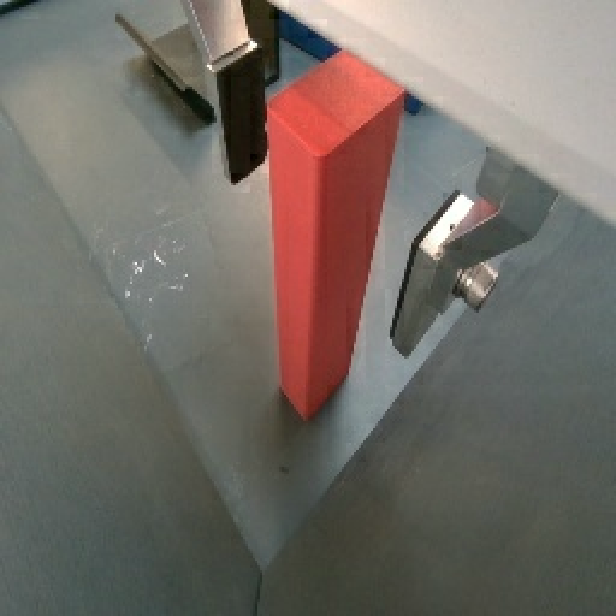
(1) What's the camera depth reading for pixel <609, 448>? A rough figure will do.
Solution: 13 cm
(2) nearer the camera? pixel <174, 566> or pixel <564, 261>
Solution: pixel <174, 566>
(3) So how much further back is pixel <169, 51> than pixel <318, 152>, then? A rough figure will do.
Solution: 28 cm
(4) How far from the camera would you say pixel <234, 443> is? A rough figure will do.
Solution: 22 cm
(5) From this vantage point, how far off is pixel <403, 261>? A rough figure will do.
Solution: 28 cm
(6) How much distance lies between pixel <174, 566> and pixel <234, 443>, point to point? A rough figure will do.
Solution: 7 cm
